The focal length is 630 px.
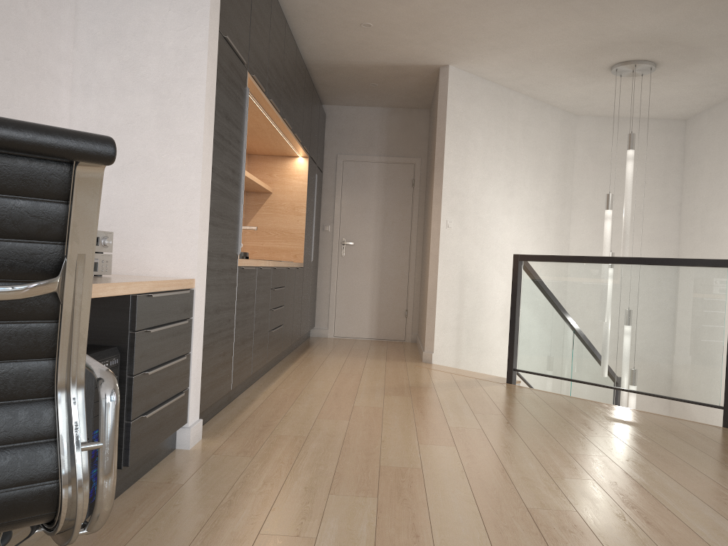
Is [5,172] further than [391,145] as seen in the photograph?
No

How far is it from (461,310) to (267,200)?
2.14 m

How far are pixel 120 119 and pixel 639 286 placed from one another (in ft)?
10.8

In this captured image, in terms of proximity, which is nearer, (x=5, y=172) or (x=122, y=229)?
(x=5, y=172)

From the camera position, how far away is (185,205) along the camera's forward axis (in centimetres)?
277

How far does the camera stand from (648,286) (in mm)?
4134

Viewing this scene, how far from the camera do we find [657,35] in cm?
476

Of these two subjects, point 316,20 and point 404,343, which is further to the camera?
point 404,343

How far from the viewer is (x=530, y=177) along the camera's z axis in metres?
6.63

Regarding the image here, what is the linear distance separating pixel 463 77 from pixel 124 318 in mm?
4505

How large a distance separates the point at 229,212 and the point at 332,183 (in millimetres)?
4137

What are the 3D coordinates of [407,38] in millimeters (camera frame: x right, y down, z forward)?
(352, -1889, 5070)

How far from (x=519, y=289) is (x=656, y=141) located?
3.53 m

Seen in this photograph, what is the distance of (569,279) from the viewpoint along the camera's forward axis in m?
4.54

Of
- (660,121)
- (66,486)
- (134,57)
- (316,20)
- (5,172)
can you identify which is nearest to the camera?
(5,172)

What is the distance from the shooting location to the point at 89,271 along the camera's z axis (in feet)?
2.89

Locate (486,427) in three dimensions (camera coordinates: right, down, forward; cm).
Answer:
(67, 84, 344)

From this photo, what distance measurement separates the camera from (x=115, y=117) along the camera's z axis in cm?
278

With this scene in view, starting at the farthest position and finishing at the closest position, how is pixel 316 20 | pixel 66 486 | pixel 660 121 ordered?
pixel 660 121, pixel 316 20, pixel 66 486

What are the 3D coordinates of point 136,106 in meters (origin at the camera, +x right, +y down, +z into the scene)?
(-1.00, -0.73, 2.77)

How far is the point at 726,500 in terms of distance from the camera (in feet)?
8.10

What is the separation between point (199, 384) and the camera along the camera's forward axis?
2898 mm

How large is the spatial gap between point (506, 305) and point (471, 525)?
14.7 feet
